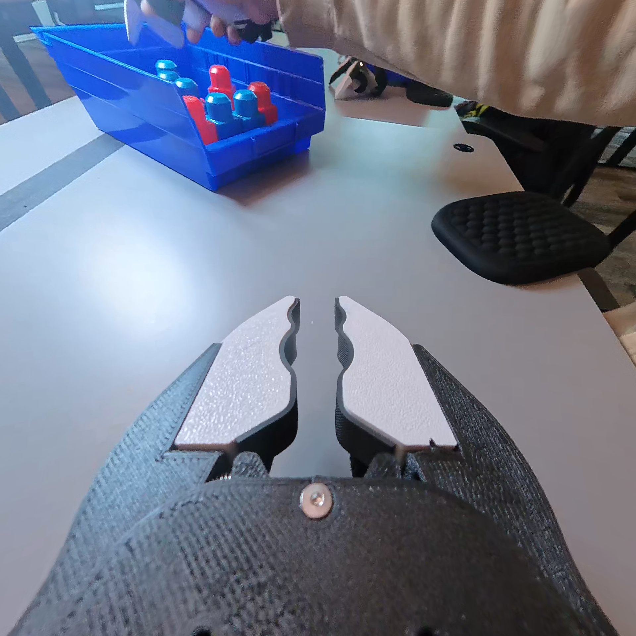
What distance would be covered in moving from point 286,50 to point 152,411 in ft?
1.543

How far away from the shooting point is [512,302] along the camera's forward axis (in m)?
0.243

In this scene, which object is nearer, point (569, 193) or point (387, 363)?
point (387, 363)

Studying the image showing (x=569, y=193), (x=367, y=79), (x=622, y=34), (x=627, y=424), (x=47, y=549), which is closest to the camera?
(x=47, y=549)

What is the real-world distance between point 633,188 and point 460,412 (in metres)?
3.319

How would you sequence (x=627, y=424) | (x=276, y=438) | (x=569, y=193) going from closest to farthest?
(x=276, y=438)
(x=627, y=424)
(x=569, y=193)

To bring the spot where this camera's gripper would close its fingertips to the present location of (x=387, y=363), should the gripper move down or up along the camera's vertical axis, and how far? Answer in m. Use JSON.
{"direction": "down", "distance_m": 0.024}

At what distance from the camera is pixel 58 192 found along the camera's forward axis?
0.972 feet

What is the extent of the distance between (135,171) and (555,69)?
0.453 metres

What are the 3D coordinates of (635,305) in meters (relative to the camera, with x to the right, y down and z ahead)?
(0.317, -0.013, 0.266)

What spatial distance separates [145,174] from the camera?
333mm

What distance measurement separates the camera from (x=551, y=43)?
0.223 m

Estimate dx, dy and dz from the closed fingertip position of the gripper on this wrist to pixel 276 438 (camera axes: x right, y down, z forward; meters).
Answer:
(-0.011, 0.041, -0.073)

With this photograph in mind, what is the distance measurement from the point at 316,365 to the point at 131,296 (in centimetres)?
16.1

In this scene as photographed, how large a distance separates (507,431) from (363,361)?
150 millimetres

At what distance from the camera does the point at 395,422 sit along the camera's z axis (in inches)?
2.70

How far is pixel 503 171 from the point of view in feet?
1.359

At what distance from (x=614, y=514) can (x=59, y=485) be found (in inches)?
11.84

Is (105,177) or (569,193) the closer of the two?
(105,177)

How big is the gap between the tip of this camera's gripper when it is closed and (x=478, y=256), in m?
0.199

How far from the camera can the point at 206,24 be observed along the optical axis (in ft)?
1.037

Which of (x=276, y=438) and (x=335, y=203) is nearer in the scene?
(x=276, y=438)

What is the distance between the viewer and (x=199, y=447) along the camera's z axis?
0.063m

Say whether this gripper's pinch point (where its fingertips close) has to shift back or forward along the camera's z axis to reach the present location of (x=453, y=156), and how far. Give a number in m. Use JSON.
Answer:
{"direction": "forward", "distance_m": 0.289}

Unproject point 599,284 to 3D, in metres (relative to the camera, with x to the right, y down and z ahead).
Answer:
(0.413, -0.050, 0.391)

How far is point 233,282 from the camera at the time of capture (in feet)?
0.770

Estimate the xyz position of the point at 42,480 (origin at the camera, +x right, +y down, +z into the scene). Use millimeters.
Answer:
(-144, 85, 140)
